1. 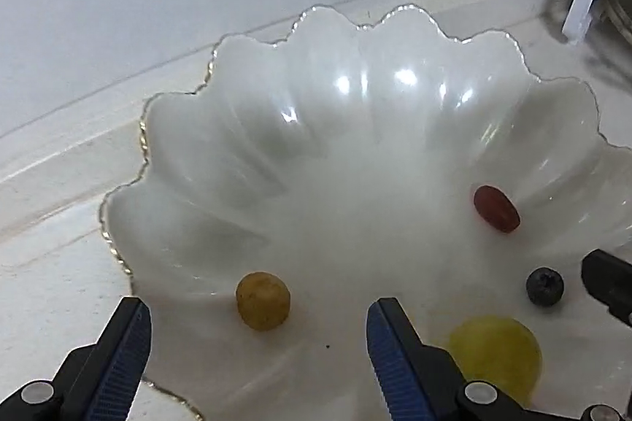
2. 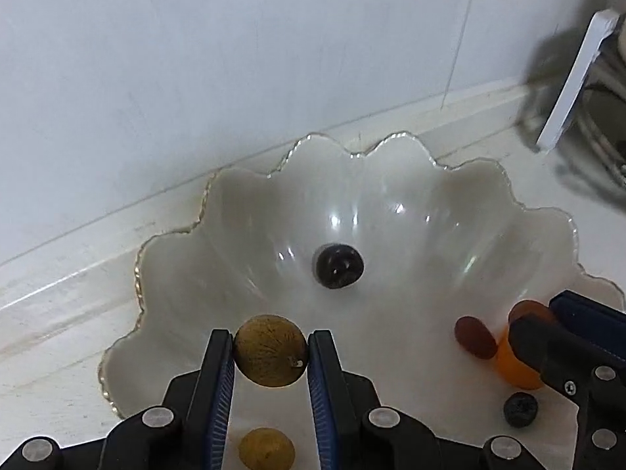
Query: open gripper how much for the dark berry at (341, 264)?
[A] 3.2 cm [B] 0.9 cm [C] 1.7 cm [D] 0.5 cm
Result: [A]
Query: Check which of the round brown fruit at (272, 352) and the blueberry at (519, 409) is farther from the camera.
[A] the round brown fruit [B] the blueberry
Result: [B]
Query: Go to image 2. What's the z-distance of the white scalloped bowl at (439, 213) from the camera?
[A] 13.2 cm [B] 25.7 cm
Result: [B]
